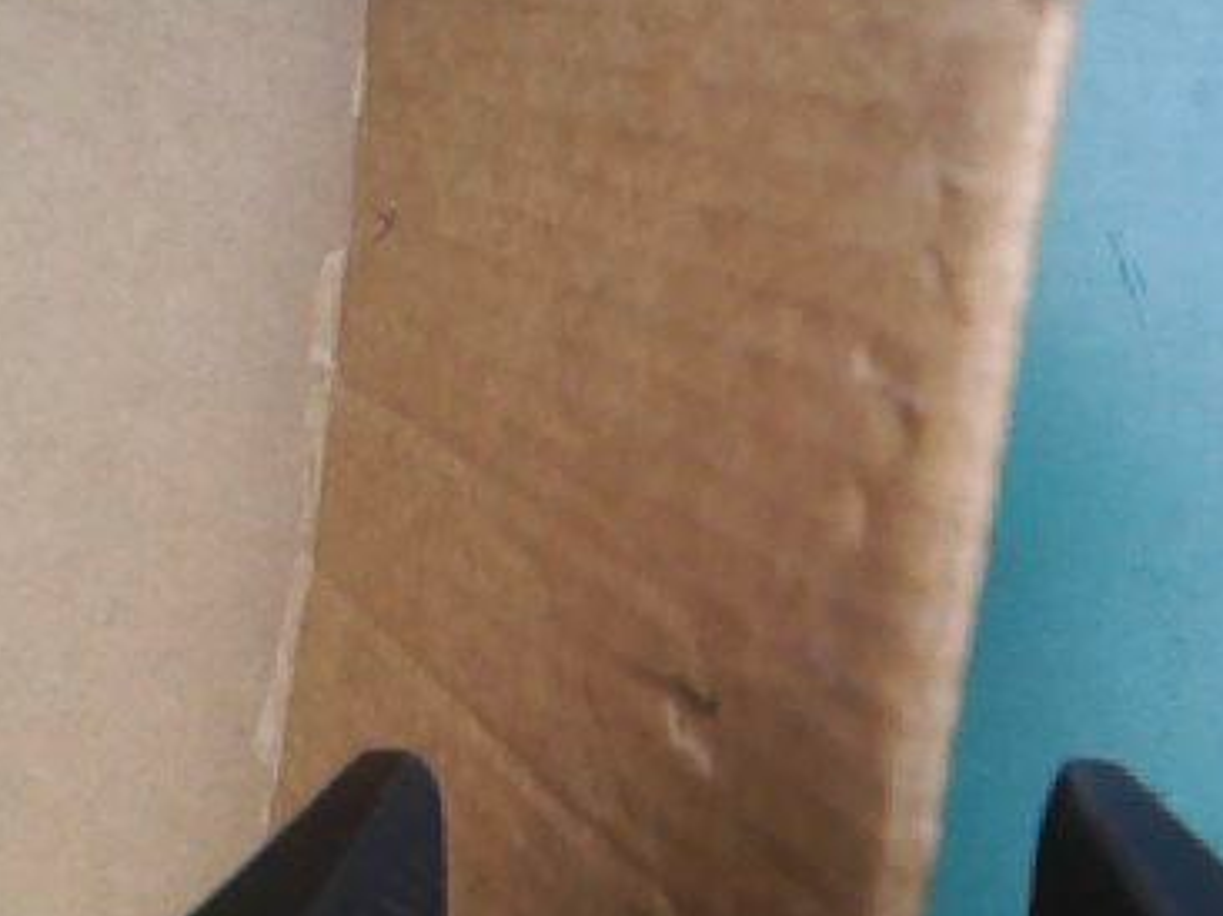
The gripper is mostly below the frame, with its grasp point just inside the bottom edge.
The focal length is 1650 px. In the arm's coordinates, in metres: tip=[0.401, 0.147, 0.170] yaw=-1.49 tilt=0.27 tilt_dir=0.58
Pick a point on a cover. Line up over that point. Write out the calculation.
Cover: pixel (690, 386)
Going straight down, the gripper lands at: (736, 874)
Error right in the picture: about -0.004 m
Error up in the picture: about 0.036 m
Picture right, in the arm's axes = (cos(yaw), sin(yaw)) = (cos(-1.49), sin(-1.49)) = (0.081, -0.997)
Picture up, in the arm's axes = (-sin(yaw), cos(yaw)) = (0.997, 0.081)
Move = error right * picture right + error up * picture up = -0.004 * (0.081, -0.997) + 0.036 * (0.997, 0.081) = (0.036, 0.007) m
Target = tip + move = (0.401, 0.147) + (0.036, 0.007) = (0.437, 0.154) m
Distance to move = sqrt(0.036^2 + 0.007^2) = 0.037 m
Lined up already (within 0.02 m)? 0.037 >= 0.02, so no
